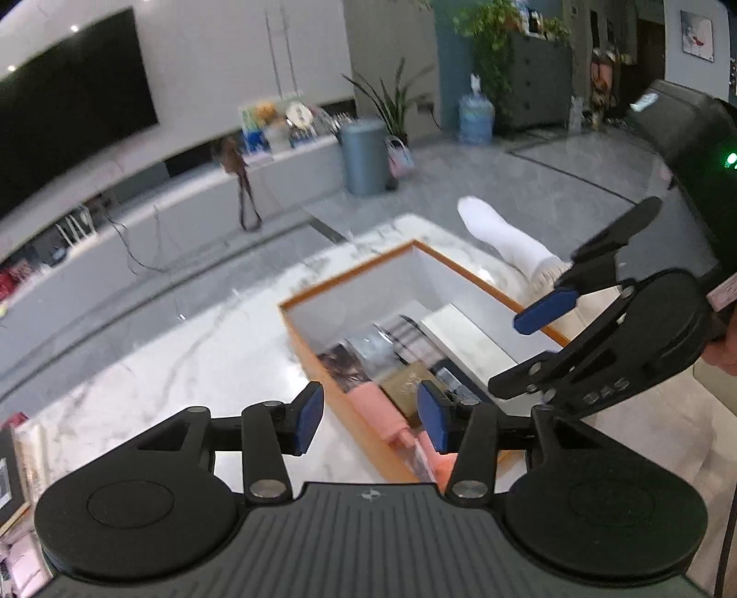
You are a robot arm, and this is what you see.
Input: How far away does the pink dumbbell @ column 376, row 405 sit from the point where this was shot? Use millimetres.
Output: 356 millimetres
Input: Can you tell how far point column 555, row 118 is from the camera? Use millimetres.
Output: 2695 millimetres
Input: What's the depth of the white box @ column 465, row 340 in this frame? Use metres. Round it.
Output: 0.42 metres
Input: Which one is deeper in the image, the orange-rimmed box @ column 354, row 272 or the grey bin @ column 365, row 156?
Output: the grey bin
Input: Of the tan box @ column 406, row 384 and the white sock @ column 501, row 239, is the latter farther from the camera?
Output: yes
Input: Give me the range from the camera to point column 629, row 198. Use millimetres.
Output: 1674 millimetres
